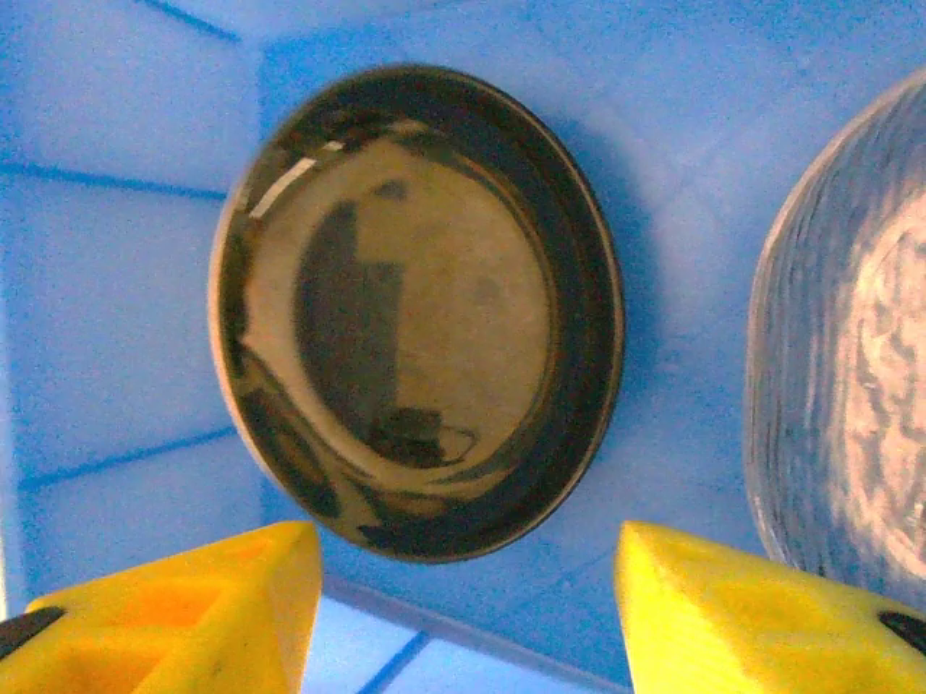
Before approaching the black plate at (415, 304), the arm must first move 0.017 m to the left and 0.002 m up.
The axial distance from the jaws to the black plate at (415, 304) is 0.101 m.
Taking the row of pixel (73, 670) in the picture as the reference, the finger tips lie above it.
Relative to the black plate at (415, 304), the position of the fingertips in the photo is lower.
